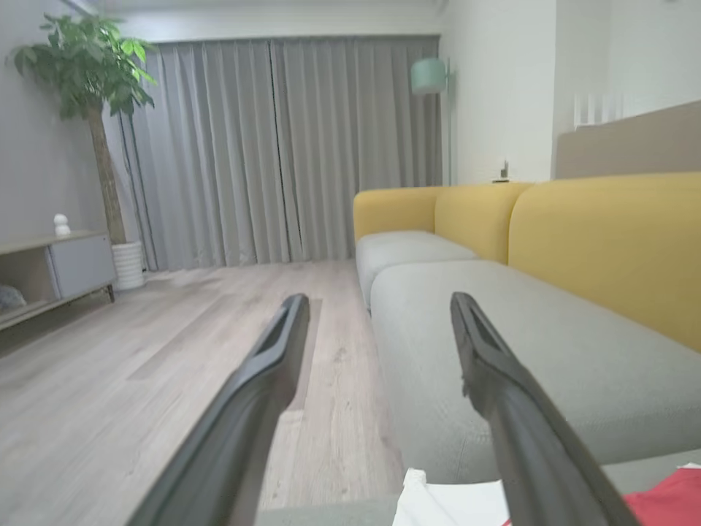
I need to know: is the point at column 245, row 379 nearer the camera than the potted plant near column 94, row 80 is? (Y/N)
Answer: Y
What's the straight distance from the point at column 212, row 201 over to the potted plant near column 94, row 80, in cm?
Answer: 125.3 centimetres
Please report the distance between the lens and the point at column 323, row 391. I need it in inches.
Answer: 48.3 inches
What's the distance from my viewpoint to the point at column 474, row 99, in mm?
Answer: 2592 millimetres
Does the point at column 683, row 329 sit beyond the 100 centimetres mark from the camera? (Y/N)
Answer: N
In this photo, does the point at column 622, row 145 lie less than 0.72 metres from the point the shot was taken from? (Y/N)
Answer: N
